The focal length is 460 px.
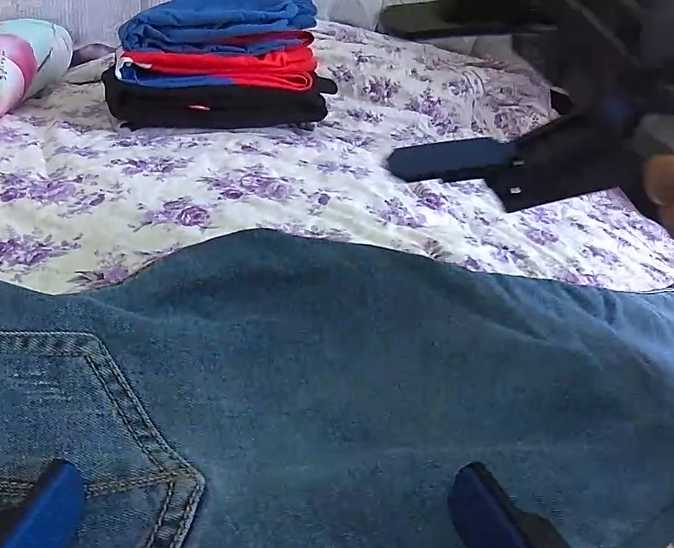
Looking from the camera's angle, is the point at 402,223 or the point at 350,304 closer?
the point at 350,304

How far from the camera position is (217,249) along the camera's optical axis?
166 mm

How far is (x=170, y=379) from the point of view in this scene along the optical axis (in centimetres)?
12.4

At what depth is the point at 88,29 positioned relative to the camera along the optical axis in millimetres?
665

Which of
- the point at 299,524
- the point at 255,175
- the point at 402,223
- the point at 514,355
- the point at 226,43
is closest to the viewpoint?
the point at 299,524

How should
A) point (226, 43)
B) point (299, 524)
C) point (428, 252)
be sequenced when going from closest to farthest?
point (299, 524), point (428, 252), point (226, 43)

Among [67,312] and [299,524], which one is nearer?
[299,524]

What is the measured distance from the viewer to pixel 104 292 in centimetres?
15.1

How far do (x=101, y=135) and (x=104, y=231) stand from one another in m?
0.23

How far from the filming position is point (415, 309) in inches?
6.34

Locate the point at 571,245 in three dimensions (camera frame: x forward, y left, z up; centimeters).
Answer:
(39.0, -22.1, 3.3)

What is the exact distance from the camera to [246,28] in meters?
0.44

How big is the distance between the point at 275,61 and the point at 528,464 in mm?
476

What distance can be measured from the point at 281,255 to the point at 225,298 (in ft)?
0.09

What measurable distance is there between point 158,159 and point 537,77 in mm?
940

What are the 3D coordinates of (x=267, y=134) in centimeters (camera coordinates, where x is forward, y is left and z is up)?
(48.1, 7.2, 15.3)

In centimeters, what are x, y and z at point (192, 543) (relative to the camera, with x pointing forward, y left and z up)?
(8.2, 3.0, -5.8)

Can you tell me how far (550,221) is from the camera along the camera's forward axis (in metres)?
0.45

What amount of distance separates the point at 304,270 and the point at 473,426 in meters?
0.08

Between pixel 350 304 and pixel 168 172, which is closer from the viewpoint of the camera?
pixel 350 304

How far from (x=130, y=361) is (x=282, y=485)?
0.06 meters

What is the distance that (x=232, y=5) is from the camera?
471mm

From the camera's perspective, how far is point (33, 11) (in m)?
0.59
